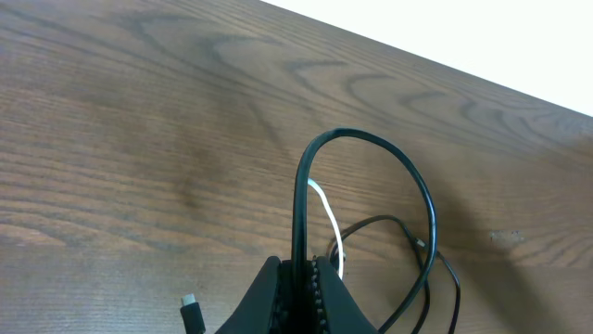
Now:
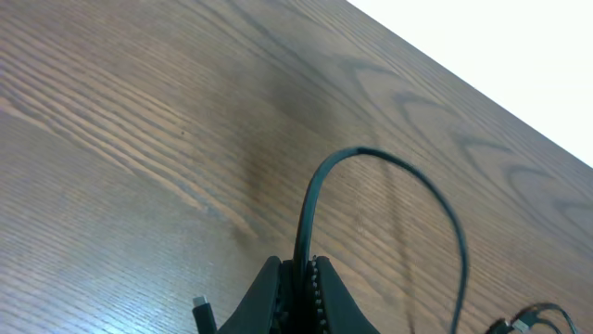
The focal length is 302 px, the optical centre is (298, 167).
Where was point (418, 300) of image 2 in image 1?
[282, 238]
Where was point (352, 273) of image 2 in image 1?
[199, 239]
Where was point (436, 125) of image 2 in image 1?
[258, 59]
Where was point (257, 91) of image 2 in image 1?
[10, 79]
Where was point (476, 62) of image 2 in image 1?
out of view
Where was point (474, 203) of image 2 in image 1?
[319, 125]
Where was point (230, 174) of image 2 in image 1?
[1, 187]
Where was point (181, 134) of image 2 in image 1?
out of view
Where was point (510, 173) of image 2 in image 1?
[349, 85]
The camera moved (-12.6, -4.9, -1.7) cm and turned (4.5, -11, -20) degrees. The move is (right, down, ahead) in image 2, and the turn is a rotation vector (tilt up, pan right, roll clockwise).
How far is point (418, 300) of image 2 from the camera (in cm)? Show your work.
In image 1: (282, 238)
Lens distortion: small
Corrected for the turn = (282, 238) rotated by (-4.5, 11, 20) degrees = (311, 263)
Disparity in x = 311 - 418 = -107 px
Pixels from centre = 311 - 298 = 13 px
Depth = (focal length * move right - pixels from centre * move ahead) / disparity = (302 * (-12.6) - 13 * (-1.7)) / (-107) = (-3805.2 - (-22.1)) / (-107) = -3783.1 / (-107) = 35.4 cm
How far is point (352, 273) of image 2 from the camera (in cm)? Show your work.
In image 1: (199, 239)
Lens distortion: small
Corrected for the turn = (199, 239) rotated by (-4.5, 11, 20) degrees = (236, 232)
Disparity in x = 236 - 352 = -116 px
Pixels from centre = 236 - 298 = -62 px
Depth = (focal length * move right - pixels from centre * move ahead) / disparity = (302 * (-12.6) - (-62) * (-1.7)) / (-116) = (-3805.2 - 105.4) / (-116) = -3910.6 / (-116) = 33.7 cm
